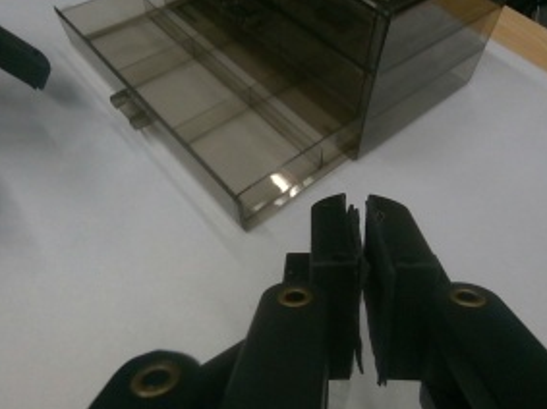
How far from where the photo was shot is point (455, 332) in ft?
0.19

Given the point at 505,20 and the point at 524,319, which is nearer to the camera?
the point at 524,319

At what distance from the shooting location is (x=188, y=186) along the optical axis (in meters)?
0.27

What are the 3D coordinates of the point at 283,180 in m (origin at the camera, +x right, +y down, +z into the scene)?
(0.006, -0.014, 0.244)

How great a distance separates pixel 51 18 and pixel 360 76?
11.14 inches

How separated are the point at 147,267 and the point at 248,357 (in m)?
0.19

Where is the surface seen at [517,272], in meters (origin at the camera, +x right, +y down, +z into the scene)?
(0.139, 0.039, 0.226)

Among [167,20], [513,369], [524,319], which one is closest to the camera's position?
[513,369]

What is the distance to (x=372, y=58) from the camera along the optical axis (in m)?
0.21

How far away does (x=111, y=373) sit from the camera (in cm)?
20.3

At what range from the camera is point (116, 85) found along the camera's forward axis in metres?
0.30

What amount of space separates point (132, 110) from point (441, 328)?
26.0cm

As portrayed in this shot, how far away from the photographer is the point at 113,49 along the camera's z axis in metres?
0.34

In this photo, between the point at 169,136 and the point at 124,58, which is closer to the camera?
the point at 169,136

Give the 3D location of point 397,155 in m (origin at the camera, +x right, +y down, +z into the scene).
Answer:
(0.084, -0.033, 0.279)

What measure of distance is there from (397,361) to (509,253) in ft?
0.64

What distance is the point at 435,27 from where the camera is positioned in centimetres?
22.5

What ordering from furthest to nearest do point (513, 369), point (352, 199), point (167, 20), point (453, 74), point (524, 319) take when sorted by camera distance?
point (167, 20)
point (453, 74)
point (352, 199)
point (524, 319)
point (513, 369)

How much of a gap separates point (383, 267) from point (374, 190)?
19.1 centimetres

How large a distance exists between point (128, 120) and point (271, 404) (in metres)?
0.25

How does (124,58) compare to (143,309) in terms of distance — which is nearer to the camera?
(143,309)

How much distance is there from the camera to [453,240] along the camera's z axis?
0.24 metres

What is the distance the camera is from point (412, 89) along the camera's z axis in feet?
0.85
